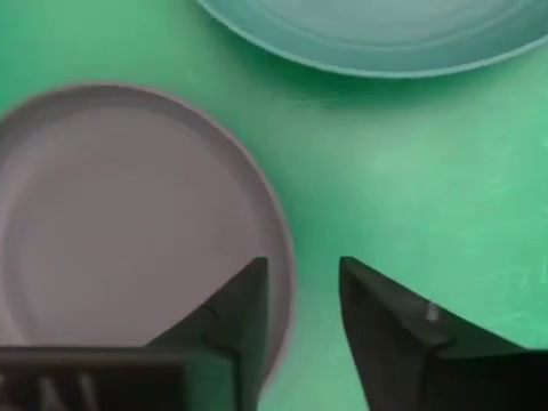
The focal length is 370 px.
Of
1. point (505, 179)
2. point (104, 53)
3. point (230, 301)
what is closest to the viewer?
point (230, 301)

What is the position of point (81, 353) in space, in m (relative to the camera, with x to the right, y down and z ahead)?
(-0.019, 0.014, 0.035)

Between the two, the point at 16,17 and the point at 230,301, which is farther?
the point at 16,17

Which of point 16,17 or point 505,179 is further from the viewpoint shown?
point 16,17

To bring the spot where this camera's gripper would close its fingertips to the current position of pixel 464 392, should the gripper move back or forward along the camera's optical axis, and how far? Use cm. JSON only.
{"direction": "back", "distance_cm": 5.8}

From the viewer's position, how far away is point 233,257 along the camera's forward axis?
18.8cm

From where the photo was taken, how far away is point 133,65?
199mm

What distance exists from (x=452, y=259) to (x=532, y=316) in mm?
46

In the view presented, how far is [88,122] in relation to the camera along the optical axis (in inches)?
7.75

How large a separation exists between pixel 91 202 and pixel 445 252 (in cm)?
18.4

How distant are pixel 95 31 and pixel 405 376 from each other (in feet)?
0.721

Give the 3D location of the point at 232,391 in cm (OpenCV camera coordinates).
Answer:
(-0.6, 2.8, 5.6)

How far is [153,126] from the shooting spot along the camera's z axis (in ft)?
0.628

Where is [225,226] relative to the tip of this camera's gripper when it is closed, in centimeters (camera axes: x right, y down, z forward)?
(-3.4, -0.9, 8.0)

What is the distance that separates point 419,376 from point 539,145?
0.163 m

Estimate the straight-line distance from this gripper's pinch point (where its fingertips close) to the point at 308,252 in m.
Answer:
0.081

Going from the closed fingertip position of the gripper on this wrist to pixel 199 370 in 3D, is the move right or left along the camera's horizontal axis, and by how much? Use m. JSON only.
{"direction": "left", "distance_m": 0.017}

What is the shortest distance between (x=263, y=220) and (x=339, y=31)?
0.095 metres

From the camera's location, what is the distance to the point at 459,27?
16.5 cm

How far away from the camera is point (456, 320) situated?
0.069 m

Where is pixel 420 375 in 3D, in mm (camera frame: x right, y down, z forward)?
(24, 28, 62)

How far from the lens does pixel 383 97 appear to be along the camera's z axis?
0.185 meters

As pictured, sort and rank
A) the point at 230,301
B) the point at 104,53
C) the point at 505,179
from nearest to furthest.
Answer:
the point at 230,301 → the point at 505,179 → the point at 104,53

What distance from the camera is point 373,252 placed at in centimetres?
18.5

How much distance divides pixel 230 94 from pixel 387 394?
0.522 feet

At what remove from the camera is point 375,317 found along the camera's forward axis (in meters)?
0.080
